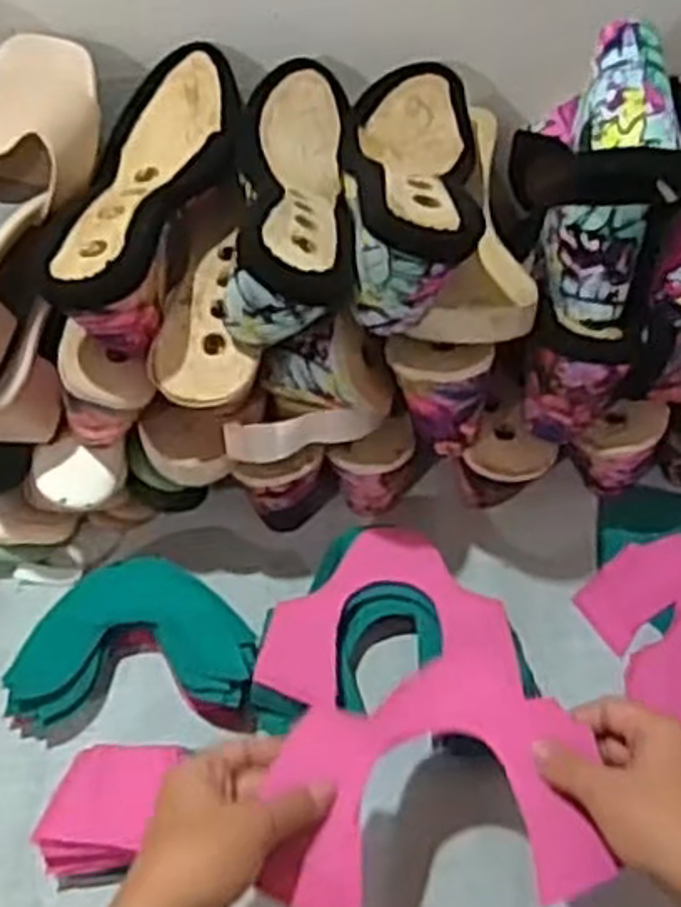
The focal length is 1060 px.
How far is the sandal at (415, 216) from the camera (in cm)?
62.2
